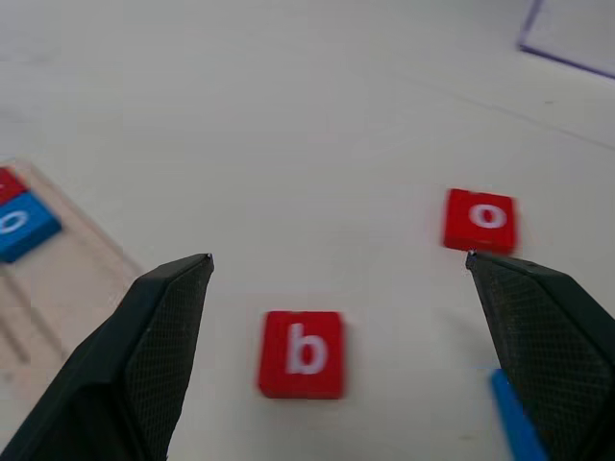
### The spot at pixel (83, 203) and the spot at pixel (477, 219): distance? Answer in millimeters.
205 millimeters

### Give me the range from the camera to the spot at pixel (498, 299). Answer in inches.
3.5 inches

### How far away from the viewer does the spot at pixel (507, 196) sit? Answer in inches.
7.1 inches

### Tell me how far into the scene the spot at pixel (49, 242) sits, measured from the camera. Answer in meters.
0.193 meters

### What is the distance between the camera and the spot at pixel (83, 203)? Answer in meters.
0.208 meters

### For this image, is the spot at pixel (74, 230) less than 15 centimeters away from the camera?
no

